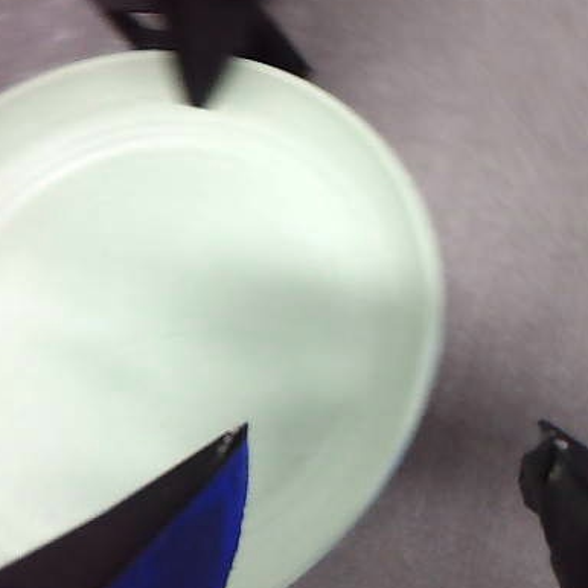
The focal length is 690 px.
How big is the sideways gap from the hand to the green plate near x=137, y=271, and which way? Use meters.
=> Left by 0.093 m.
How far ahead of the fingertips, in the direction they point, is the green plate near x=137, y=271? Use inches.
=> 5.1 in.
